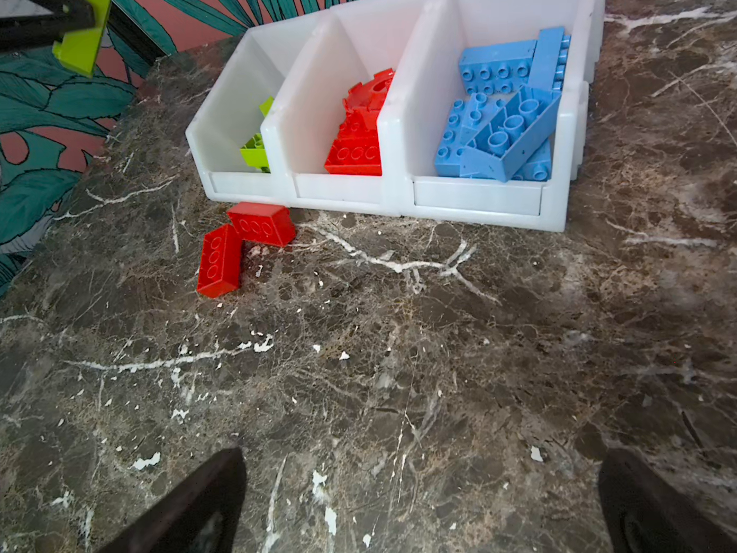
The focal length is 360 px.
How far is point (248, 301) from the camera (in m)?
0.340
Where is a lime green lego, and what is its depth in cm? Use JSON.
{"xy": [75, 51], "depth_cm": 28.9}
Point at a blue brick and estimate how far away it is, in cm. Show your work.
Pixel: (495, 69)
Endpoints: (460, 73), (531, 65)
Size in pixels = √((531 − 460)² + (73 − 65)²) = 71 px
True size ≈ 6.1 cm
Distance from the camera = focal length × true size ÷ size in pixels = 360 × 6.1 ÷ 71 = 30.9 cm
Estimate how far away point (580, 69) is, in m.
0.204
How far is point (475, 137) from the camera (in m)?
0.237
